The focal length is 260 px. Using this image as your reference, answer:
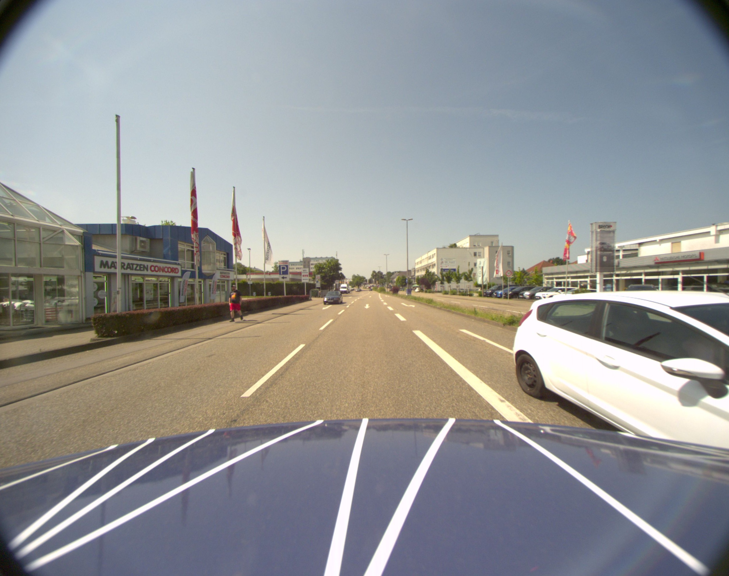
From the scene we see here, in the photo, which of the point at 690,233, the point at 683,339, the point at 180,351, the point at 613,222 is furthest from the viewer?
the point at 690,233

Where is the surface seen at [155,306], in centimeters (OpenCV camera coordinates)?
(-1636, 124, 1996)

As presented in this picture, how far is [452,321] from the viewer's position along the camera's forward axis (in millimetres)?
12156

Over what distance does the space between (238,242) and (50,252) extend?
8.71 m

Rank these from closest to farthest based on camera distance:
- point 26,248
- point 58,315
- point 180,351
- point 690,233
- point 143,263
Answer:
point 180,351, point 58,315, point 26,248, point 143,263, point 690,233

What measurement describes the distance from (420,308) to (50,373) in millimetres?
17289

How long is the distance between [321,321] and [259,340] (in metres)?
4.56

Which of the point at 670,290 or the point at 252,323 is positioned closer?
the point at 252,323

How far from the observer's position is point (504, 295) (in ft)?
105

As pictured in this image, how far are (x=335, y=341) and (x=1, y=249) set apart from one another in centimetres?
1880

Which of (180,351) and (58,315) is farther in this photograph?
(58,315)

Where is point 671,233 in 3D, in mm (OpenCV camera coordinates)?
(30679, -5707, 25730)

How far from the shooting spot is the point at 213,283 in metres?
24.8

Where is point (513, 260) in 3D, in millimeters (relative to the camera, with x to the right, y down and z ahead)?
(45720, -9313, 79571)

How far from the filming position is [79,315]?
12123 millimetres

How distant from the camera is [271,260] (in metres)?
20.1

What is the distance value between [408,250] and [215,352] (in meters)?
28.2

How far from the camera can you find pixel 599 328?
2.69 meters

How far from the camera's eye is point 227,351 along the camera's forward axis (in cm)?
715

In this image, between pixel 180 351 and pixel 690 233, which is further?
pixel 690 233

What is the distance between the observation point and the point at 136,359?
21.7 ft

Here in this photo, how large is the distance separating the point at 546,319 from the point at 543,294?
88.6 ft

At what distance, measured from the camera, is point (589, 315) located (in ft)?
9.11
